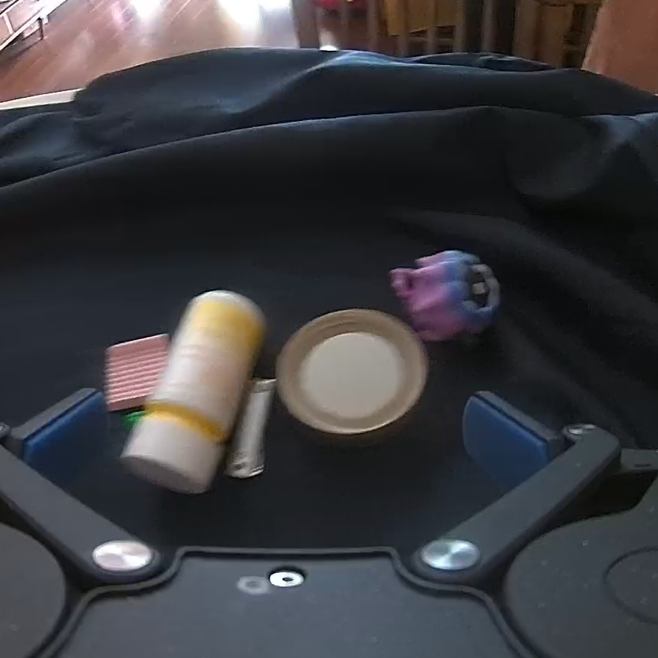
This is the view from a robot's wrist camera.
[request] Drawing a vertical line through the silvery tube, how many of the lid and the silvery tube lie strictly to its left in the picture: none or one?
[reply] none
[request] If a divider is placed between the silvery tube and the lid, on which side of it in the image does the lid end up, right or left?
[reply] right
